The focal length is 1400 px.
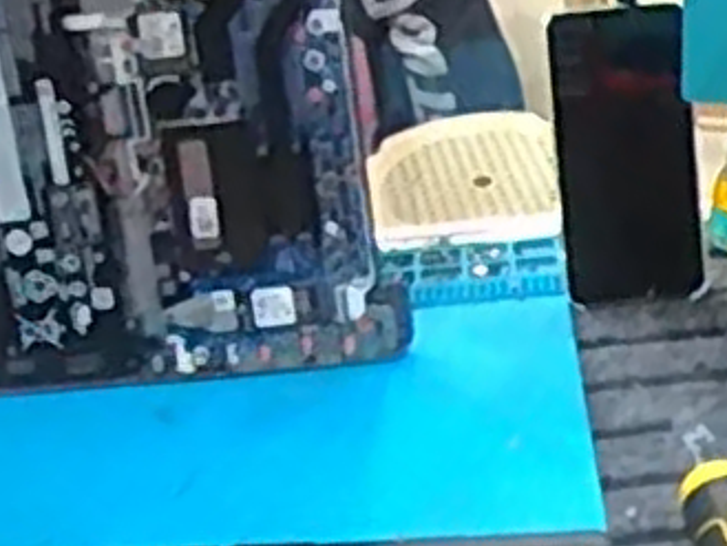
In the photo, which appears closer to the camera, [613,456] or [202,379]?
[613,456]

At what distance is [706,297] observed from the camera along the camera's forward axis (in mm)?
769

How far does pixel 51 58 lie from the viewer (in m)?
0.719

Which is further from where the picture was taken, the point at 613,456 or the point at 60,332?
the point at 60,332

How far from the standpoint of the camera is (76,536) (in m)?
0.688

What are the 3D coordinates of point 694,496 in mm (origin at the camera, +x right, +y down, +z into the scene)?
(145, 97, 606)

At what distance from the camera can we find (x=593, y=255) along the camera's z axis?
0.767 m

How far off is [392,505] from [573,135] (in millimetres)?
222

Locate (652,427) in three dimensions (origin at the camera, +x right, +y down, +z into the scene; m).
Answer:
(0.144, 0.077, 0.692)

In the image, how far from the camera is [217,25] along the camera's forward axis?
70.0 cm

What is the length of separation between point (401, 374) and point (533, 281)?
0.109 metres

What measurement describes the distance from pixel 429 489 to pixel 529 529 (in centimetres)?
5.6

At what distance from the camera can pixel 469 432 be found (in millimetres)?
694

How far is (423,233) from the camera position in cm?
86.3

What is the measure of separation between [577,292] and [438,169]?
0.839 m

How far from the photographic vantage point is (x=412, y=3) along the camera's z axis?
70.23 inches

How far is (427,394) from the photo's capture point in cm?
72.3

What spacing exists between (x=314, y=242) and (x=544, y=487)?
0.591ft

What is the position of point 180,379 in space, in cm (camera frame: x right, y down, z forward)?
(-9.7, 5.6, 76.2)

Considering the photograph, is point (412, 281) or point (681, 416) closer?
point (681, 416)

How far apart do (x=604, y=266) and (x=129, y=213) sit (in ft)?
0.844
